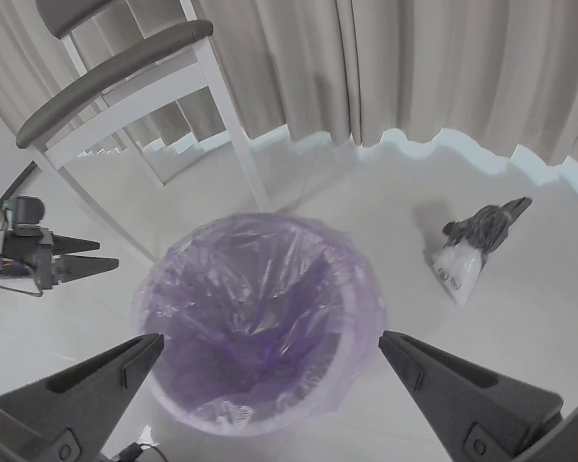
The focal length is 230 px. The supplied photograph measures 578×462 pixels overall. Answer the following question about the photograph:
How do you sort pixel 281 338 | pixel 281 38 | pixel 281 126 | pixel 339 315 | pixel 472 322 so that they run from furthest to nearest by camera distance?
1. pixel 281 126
2. pixel 281 38
3. pixel 472 322
4. pixel 281 338
5. pixel 339 315

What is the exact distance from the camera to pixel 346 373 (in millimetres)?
166

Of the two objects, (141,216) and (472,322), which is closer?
(472,322)

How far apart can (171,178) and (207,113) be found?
0.936 feet

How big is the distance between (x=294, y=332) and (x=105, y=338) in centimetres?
54.3

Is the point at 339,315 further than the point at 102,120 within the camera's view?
No

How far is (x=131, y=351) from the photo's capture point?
69 mm

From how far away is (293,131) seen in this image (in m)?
0.707

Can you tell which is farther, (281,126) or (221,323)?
(281,126)

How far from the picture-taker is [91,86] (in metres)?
0.216

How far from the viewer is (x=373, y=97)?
1.704 ft

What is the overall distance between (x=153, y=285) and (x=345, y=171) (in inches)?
21.88

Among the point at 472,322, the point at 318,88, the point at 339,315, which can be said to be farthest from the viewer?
the point at 318,88

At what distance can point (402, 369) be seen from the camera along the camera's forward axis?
0.262 feet

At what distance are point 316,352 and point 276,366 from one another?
10.5 cm

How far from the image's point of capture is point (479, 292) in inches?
14.80

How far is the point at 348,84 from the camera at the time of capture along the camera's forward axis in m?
0.518

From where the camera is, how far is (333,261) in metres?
0.226

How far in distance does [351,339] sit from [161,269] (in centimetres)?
22.2

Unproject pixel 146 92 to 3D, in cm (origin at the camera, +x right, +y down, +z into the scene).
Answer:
(-20.7, -20.5, 27.2)

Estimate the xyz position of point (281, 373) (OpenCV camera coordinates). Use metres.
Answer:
(-0.006, 0.176, 0.263)

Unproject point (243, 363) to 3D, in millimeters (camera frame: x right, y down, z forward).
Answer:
(-56, 173, 276)

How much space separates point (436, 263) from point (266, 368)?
355 mm
